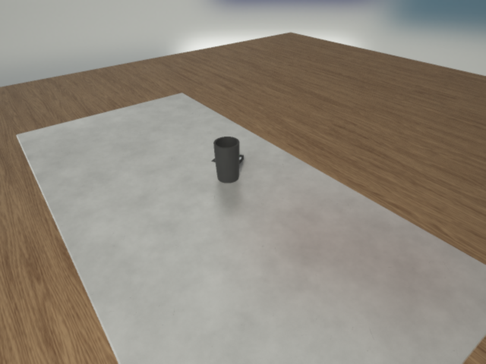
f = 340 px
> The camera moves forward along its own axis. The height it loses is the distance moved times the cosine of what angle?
55°
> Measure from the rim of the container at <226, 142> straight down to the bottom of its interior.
8cm
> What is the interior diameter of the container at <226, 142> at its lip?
4cm
